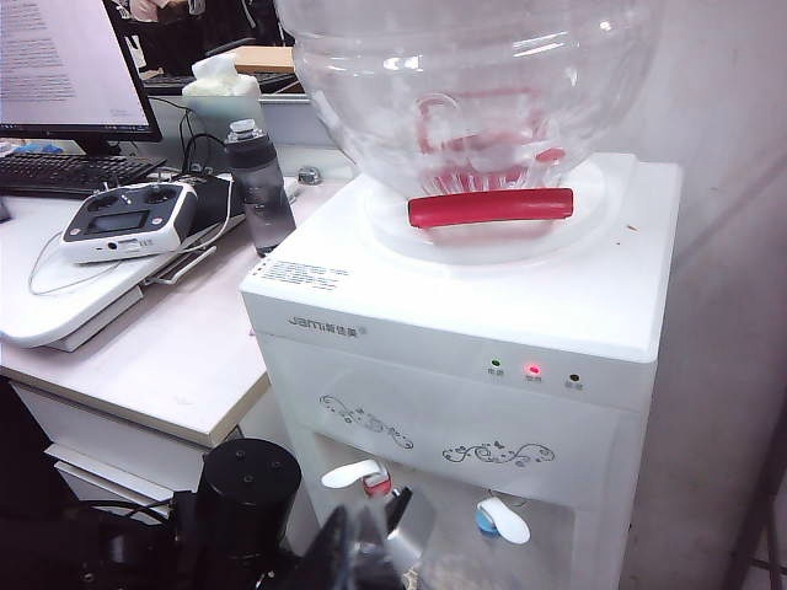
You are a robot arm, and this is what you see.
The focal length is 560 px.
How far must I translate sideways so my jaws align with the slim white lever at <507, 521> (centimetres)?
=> right: 8.4 cm
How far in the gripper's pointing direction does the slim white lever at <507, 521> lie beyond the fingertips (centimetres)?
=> 20.6 cm
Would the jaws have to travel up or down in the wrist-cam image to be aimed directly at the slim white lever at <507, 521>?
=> down
